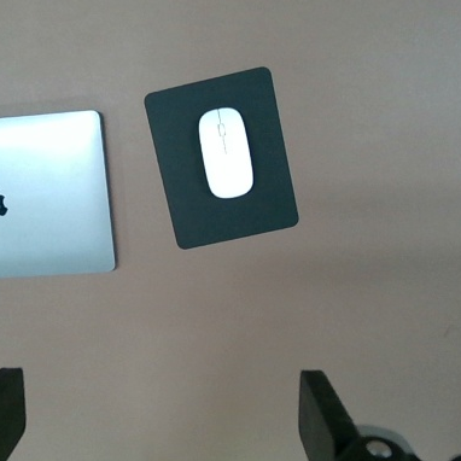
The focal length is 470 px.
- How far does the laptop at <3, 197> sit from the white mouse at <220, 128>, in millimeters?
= 297
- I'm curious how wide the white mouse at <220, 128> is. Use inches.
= 2.2
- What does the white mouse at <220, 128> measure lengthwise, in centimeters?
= 11.1
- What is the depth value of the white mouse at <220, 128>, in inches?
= 22.7
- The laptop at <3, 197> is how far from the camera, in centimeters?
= 61.3
